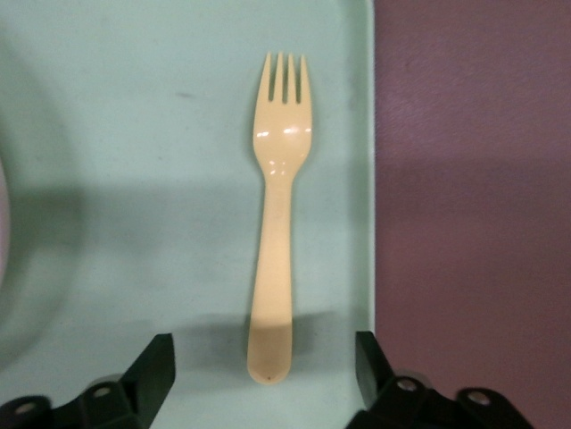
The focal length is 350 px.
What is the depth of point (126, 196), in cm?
15.5
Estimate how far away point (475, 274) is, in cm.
18.3
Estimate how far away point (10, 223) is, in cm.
15.3
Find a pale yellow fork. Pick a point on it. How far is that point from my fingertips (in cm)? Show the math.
Where the fingertips would meet: pixel (265, 341), depth: about 16.4 cm
Pale yellow fork: pixel (277, 215), depth: about 16.0 cm
Forward = object depth - fingertip depth = 16.0 - 16.4 = -0.4 cm
Right of the fingertips: about 0.6 cm
Down from the fingertips: about -6.0 cm
Total distance = sqrt(forward^2 + right^2 + down^2) = sqrt((-0.4)^2 + 0.6^2 + (-6.0)^2) = 6.0 cm
